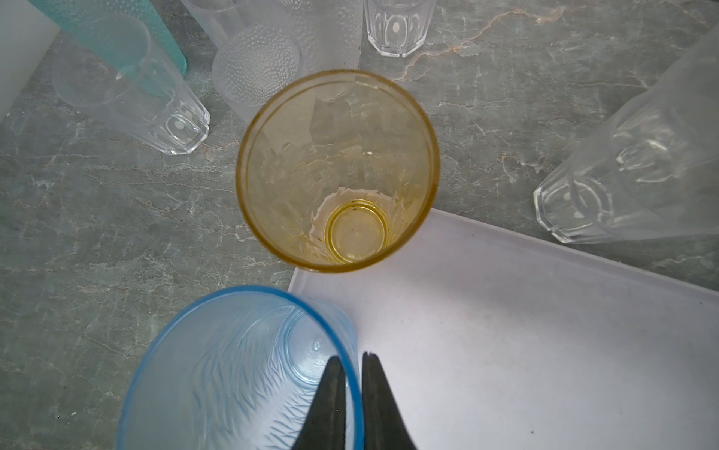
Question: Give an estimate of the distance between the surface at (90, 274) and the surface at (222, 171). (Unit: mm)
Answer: 163 mm

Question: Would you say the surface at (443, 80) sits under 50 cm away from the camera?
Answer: Yes

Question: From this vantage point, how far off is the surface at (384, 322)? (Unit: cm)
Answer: 21.7 cm

